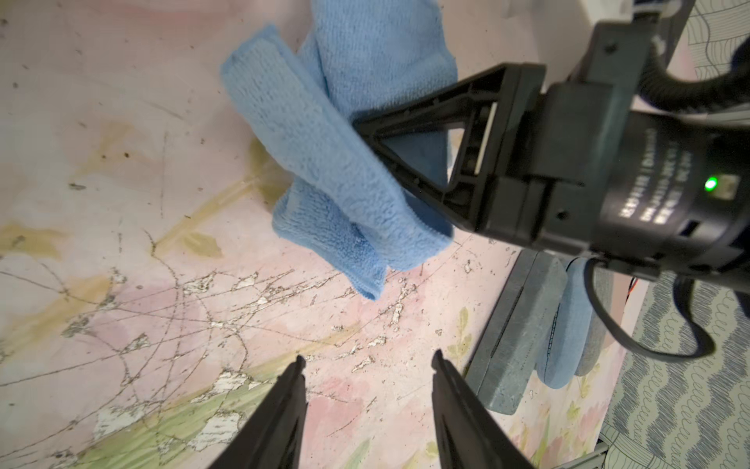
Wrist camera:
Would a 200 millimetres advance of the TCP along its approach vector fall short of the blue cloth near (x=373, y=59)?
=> no
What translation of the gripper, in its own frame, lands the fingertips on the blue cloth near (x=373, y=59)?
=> right: 2 millimetres, up: 100 millimetres and forward: 93 millimetres
